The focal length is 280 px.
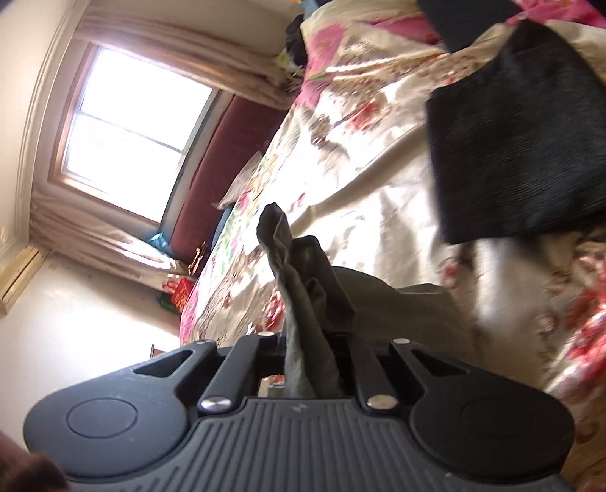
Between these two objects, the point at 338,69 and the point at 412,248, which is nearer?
the point at 412,248

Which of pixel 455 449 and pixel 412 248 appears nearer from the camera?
pixel 455 449

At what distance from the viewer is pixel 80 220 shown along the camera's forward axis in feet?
7.102

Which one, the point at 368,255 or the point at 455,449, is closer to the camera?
the point at 455,449

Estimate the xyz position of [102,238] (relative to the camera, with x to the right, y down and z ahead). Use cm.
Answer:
(-191.2, -16.6, 223.8)

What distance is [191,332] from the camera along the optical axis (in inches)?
49.74

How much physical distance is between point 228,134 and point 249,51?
706mm

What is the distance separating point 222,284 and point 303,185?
1.779 feet

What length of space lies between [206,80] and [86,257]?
2.030 meters

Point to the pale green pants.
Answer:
(303, 295)

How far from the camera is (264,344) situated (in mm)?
94

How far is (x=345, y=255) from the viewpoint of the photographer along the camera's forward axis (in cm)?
43.1

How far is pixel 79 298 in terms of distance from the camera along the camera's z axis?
2076mm

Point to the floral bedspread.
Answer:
(360,159)

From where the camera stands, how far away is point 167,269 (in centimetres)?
243.6

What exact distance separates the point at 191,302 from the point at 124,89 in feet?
6.622

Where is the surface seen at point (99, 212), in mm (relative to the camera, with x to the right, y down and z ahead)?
(-1986, -427, 2252)

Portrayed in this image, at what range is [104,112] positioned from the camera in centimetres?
189.0

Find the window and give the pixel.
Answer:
[128,125]

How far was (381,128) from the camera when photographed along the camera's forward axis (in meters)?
0.460
